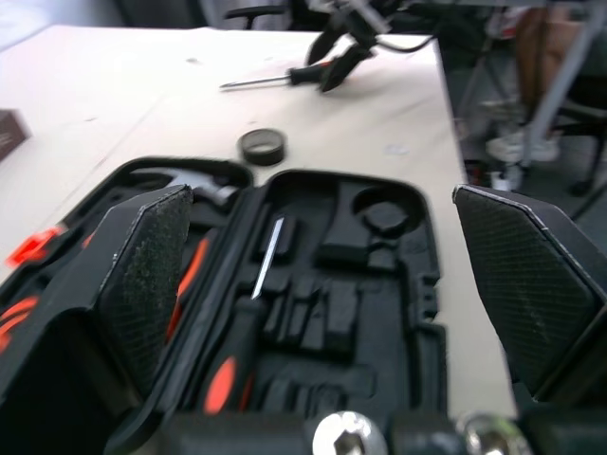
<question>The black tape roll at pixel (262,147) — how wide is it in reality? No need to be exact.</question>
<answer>2 in</answer>
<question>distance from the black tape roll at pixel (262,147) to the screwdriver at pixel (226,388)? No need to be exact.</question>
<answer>10 in</answer>
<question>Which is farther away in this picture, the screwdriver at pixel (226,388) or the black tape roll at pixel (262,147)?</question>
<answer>The black tape roll</answer>
